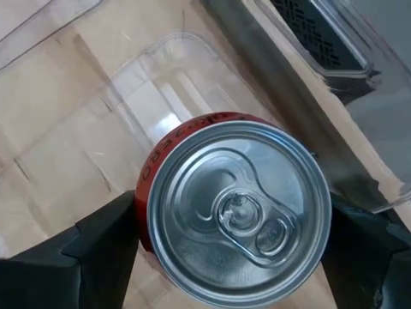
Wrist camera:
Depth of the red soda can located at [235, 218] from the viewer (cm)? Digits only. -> 8.4
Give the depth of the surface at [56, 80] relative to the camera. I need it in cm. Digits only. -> 20.8
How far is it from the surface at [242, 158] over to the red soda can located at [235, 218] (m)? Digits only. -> 0.018
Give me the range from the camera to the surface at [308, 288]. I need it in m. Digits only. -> 0.207
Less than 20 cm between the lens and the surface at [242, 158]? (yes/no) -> Yes.
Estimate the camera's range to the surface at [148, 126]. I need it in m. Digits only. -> 0.209
